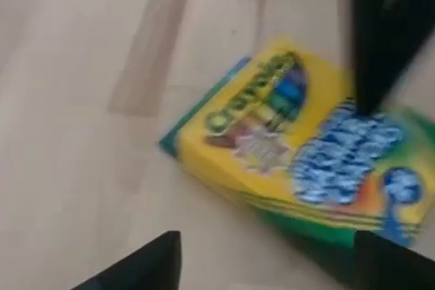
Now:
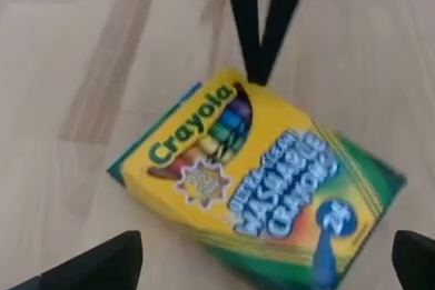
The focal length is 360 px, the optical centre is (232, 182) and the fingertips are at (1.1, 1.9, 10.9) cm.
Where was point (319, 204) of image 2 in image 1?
[382, 172]
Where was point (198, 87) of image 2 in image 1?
[247, 60]
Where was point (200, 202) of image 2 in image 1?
[260, 170]
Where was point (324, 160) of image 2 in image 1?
[386, 129]
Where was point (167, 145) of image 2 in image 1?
[222, 114]
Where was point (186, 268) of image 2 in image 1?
[241, 238]
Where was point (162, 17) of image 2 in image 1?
out of view
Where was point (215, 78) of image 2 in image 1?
[266, 48]
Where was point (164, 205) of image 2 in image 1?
[222, 173]
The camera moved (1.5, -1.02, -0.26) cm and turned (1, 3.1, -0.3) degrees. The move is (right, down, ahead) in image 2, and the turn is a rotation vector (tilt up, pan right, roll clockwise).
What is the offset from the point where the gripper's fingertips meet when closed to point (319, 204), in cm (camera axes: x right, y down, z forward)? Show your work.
In image 1: (382, 172)
Lens distortion: small
Without the rotation = (382, 172) rotated by (-1, -3.1, 0.3) degrees = (360, 179)
Parallax in x = 360 - 319 = 41 px
Pixels from centre = 360 - 232 = 128 px
Depth = (focal length · move right - pixels from centre · move ahead) / parallax = (360 · 1.5 - 128 · (-0.26)) / 41 = (540 - (-33.28)) / 41 = 573.28 / 41 = 14.0 cm
Right of the camera = (x - centre x) · depth / focal length = (319 - 232) · 14.0 / 360 = 3.4 cm
Down from the camera = (y - centre y) · depth / focal length = (204 - 182) · 14.0 / 360 = 0.9 cm
From the fingertips = (right, down, depth) - fingertips = (3.4, 0.9, 14.0) - (1.1, 1.9, 10.9) = (2.3, -1.0, 3.1) cm
Between the fingers? no
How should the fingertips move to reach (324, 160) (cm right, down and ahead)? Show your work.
In image 1: (386, 129)
Lens distortion: small
Without the rotation = (386, 129) rotated by (-1, -3.1, 0.3) degrees = (363, 137)
Parallax in x = 363 - 324 = 39 px
Pixels from centre = 363 - 232 = 131 px
Depth = (focal length · move right - pixels from centre · move ahead) / parallax = (360 · 1.5 - 131 · (-0.26)) / 39 = (540 - (-34.06)) / 39 = 574.06 / 39 = 14.7 cm
Right of the camera = (x - centre x) · depth / focal length = (324 - 232) · 14.7 / 360 = 3.8 cm
Down from the camera = (y - centre y) · depth / focal length = (160 - 182) · 14.7 / 360 = -0.9 cm
From the fingertips = (right, down, depth) - fingertips = (3.8, -0.9, 14.7) - (1.1, 1.9, 10.9) = (2.7, -2.8, 3.8) cm
Between the fingers? no
